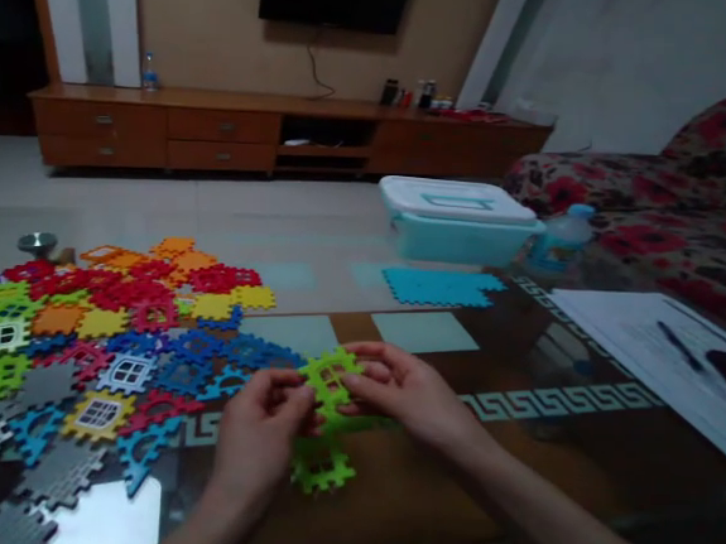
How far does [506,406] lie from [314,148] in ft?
6.06

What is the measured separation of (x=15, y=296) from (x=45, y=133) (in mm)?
1486

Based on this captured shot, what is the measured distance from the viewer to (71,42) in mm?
1329

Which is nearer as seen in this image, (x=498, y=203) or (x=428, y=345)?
(x=428, y=345)

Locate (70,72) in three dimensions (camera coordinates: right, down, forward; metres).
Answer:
(-1.325, -1.179, 1.419)

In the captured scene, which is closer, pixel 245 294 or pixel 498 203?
pixel 245 294

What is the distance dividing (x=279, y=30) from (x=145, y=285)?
189.7 centimetres

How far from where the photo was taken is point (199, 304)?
1.720 feet

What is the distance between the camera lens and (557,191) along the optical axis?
50.56 inches

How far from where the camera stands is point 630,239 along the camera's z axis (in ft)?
3.87

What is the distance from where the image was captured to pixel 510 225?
71.3cm

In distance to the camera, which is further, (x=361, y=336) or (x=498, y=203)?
(x=498, y=203)

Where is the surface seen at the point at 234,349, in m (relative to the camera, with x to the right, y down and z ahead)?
(-0.150, 0.116, 0.483)

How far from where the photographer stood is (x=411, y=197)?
0.72 metres

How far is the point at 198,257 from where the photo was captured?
59.0 cm

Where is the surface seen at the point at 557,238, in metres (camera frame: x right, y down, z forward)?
(0.317, -0.080, 0.735)

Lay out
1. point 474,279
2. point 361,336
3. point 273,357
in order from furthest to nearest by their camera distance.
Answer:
point 474,279 > point 361,336 > point 273,357

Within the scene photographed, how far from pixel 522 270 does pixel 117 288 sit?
66.8 centimetres

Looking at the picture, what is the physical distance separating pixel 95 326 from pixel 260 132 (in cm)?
157.5

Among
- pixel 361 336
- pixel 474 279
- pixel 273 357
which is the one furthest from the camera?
pixel 474 279

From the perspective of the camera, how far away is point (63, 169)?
1.54m

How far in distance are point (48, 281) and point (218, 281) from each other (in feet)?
0.73

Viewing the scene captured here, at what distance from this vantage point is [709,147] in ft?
5.21
